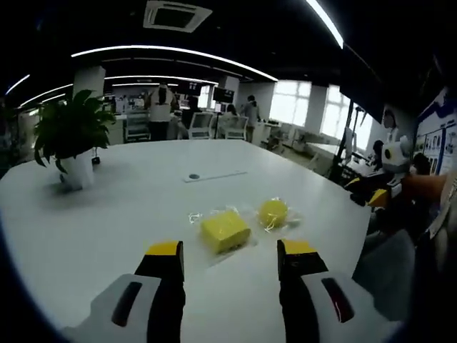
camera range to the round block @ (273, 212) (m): 0.38
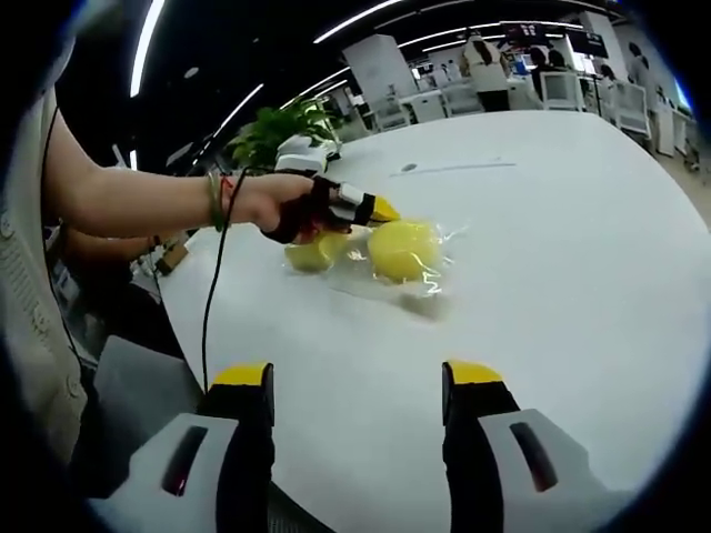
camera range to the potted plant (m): 0.67
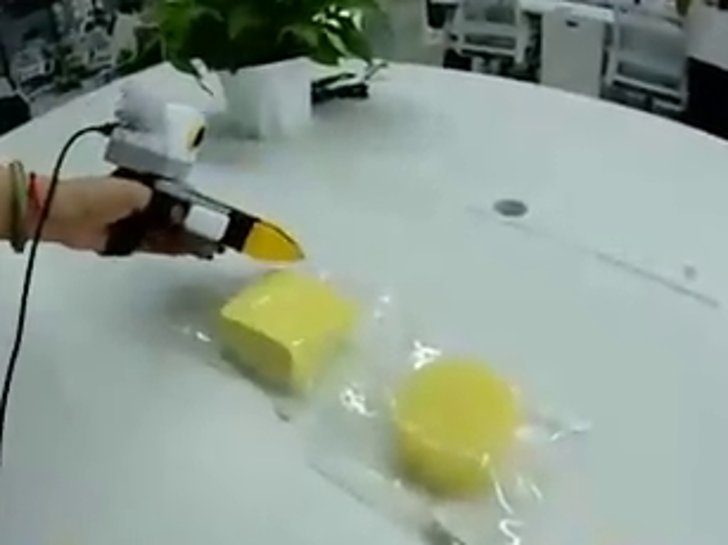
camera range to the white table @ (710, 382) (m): 0.32
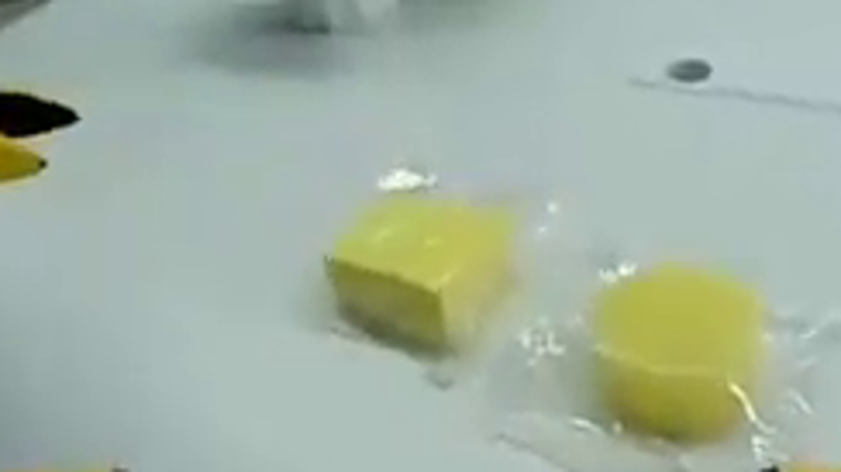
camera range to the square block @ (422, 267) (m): 0.38
